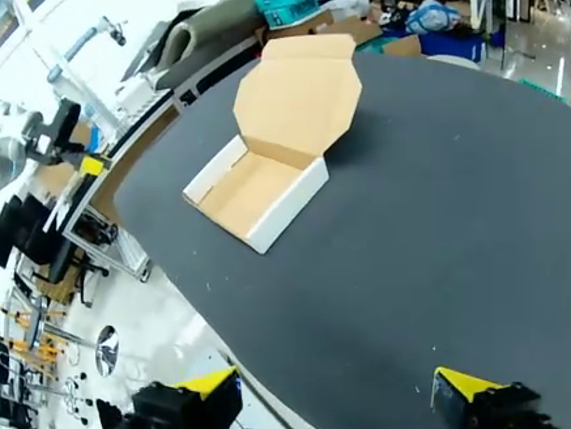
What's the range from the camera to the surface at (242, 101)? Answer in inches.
Its depth is about 18.6 inches.

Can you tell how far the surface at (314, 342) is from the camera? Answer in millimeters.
263 millimeters.

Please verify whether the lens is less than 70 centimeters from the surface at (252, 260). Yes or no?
yes

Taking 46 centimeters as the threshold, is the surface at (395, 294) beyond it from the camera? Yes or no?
no

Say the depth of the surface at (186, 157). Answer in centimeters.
Depth: 62.7 centimeters.

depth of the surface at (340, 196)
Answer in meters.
Roughly 0.361 meters.

